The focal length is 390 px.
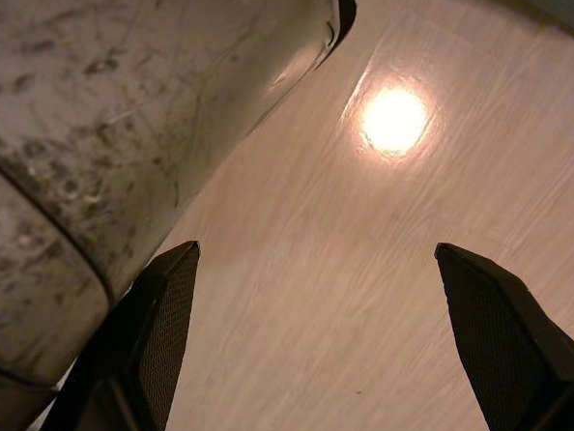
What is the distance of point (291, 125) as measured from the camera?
59.7 centimetres

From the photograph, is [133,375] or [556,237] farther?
[556,237]

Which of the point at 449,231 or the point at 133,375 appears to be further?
the point at 449,231

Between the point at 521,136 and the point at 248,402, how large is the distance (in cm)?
73.1

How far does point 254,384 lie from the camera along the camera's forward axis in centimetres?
82.2

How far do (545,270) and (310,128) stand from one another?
18.82 inches

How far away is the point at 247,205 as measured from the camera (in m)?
0.665

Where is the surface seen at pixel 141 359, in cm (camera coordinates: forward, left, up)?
(6.6, 2.5, -2.4)

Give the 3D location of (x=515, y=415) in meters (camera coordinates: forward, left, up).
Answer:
(0.076, -0.044, -0.038)

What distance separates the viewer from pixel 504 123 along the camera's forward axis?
576mm

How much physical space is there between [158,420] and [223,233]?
1.994 ft

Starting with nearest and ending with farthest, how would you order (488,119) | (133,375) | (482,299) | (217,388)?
(133,375)
(482,299)
(488,119)
(217,388)

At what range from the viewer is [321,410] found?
0.834 meters

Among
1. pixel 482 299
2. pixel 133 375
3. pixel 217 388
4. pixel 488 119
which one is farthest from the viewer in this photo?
pixel 217 388

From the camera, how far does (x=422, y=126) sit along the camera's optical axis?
583 millimetres

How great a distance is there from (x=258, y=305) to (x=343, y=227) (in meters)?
0.238

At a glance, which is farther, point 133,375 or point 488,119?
point 488,119

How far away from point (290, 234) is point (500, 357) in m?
0.613

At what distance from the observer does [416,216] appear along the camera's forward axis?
2.135 ft

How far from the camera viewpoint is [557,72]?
544 millimetres

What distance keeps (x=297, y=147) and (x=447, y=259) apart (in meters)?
0.521

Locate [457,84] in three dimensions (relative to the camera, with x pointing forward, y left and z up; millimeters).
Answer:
(553, -244, 188)

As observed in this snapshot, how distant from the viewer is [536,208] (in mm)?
631
